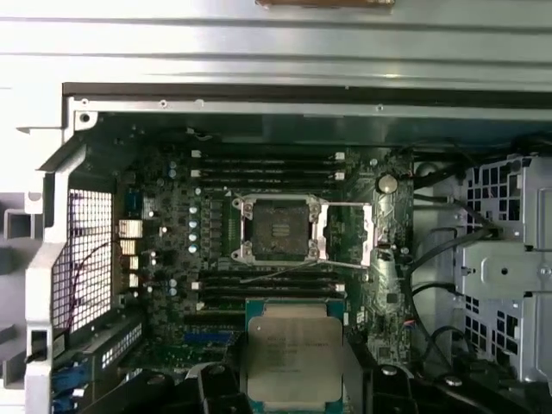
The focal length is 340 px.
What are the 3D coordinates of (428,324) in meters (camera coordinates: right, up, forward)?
(0.173, -0.128, 0.383)

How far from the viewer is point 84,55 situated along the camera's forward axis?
0.382 metres

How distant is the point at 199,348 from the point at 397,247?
23.1 centimetres

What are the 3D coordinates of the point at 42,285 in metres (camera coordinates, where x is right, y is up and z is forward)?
(-0.147, -0.047, 0.213)

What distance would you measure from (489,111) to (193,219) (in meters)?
0.277

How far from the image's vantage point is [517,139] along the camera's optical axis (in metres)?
0.316

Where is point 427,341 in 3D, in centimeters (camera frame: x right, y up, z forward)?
(17.1, -14.5, 38.0)

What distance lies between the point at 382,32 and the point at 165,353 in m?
0.418

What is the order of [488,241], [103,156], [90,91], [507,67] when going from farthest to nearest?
[507,67] > [488,241] > [103,156] > [90,91]

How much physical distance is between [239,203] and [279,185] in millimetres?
46

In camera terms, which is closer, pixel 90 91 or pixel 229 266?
pixel 90 91

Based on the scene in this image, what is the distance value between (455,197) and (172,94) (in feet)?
1.074

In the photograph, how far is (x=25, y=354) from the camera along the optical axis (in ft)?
1.174

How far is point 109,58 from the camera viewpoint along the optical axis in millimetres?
382

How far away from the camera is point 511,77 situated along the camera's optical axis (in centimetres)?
38.7

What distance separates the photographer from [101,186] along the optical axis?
0.301 meters

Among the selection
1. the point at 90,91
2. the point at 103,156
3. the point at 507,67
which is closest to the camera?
the point at 90,91

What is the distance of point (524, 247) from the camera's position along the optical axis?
0.290 metres

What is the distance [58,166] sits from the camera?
228 mm

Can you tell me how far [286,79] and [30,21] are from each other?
0.970 feet

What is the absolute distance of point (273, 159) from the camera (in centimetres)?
36.5

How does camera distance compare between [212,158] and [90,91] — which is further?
[212,158]

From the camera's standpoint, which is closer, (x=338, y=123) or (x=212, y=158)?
(x=338, y=123)
